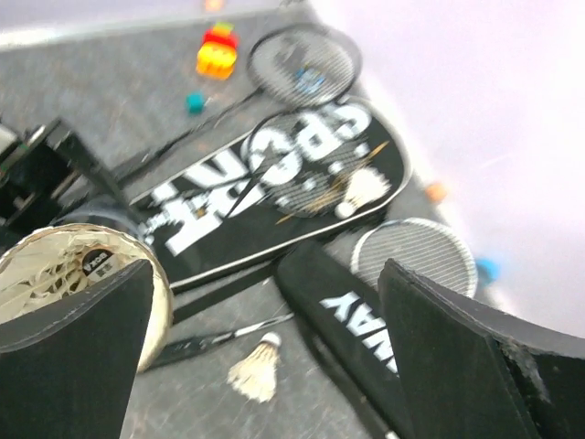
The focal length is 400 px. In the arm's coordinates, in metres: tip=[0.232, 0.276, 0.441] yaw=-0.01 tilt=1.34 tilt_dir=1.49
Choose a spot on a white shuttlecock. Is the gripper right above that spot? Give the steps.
White shuttlecock: at (253, 372)
Spot straight below the gripper: (177, 366)
Error right in the image ≈ 0.091 m
Error up in the image ≈ -0.009 m
Image right, in the arm's axes = (cos(yaw), sin(yaw)) = (cos(-0.01), sin(-0.01)) = (1.000, -0.010)
Image up, in the arm's axes = (-sin(yaw), cos(yaw)) = (0.010, 1.000)
Move = error right × image right + error up × image up = 0.091 × (1.000, -0.010) + (-0.009) × (0.010, 1.000) = (0.091, -0.010) m
Target = tip + move = (0.232, 0.276) + (0.091, -0.010) = (0.323, 0.266) m
Distance to move = √(0.091² + (-0.010)²) = 0.092 m
Lined up (within 0.02 m)? 0.092 ≥ 0.02, so no
